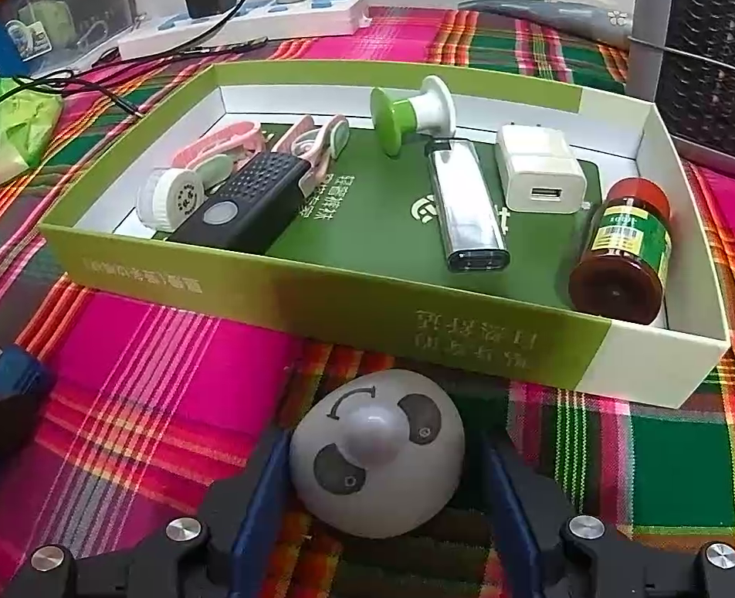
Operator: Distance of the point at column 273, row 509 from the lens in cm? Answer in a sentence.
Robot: The point at column 273, row 509 lies at roughly 9.4 cm from the camera.
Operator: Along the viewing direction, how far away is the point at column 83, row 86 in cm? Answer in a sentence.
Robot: The image puts the point at column 83, row 86 at a depth of 36.5 cm.
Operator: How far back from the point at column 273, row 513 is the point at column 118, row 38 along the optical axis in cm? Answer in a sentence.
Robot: The depth gap between the point at column 273, row 513 and the farther point at column 118, row 38 is 43.1 cm.
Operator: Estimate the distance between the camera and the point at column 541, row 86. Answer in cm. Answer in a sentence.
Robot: The distance between the camera and the point at column 541, row 86 comes out to 19.8 cm.
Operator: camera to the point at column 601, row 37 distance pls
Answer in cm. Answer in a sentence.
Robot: From where the picture was taken, the point at column 601, row 37 is about 33.7 cm away.
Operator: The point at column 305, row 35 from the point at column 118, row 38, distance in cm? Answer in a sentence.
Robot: The distance from the point at column 305, row 35 to the point at column 118, row 38 is 36.2 cm.
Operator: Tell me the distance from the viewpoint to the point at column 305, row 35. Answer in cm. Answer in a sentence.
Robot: The image puts the point at column 305, row 35 at a depth of 36.4 cm.
